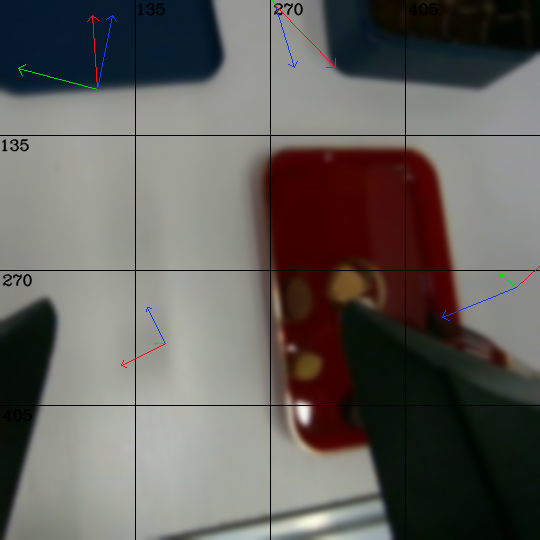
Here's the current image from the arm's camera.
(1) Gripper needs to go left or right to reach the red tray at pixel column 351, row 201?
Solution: right
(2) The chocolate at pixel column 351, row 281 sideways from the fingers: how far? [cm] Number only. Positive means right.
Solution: 12.1
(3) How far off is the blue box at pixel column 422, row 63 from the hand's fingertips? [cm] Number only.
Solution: 37.0
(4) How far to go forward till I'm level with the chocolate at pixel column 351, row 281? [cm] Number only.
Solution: 14.5
